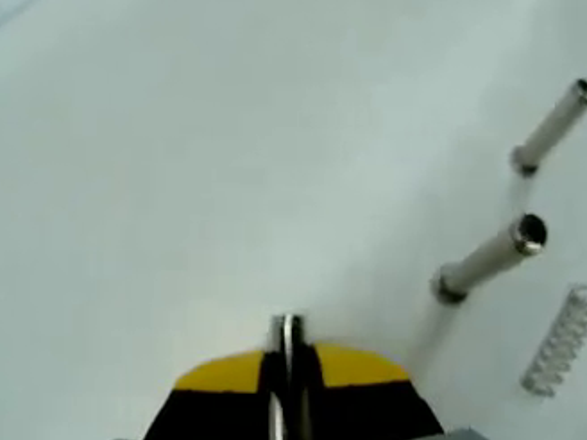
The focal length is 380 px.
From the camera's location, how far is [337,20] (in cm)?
19.9

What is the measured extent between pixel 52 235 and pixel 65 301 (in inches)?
1.22

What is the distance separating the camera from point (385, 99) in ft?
0.58

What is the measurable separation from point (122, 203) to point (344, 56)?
134 millimetres

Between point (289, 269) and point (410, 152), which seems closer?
point (289, 269)

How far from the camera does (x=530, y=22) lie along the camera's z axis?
21.5 cm

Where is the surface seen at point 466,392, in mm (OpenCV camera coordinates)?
(66, 68, 125)

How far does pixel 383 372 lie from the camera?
91mm

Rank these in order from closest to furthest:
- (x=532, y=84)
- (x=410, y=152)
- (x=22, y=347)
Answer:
(x=22, y=347)
(x=410, y=152)
(x=532, y=84)

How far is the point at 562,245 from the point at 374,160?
0.337 ft

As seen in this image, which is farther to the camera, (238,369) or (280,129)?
(280,129)

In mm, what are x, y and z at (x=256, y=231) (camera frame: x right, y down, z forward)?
(-14, 5, 148)

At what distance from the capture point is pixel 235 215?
5.92 inches

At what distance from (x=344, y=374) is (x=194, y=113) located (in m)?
0.13

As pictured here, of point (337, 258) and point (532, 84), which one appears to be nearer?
point (337, 258)

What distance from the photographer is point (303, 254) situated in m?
0.14

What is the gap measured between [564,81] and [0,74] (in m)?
0.37

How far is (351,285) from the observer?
14.1 cm

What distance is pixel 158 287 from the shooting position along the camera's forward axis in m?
0.14

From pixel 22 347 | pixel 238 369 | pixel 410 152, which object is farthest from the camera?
pixel 410 152

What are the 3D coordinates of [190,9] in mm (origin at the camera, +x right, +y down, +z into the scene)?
(-63, -127, 201)

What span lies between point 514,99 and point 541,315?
4.72 inches

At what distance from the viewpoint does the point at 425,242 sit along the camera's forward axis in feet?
0.49
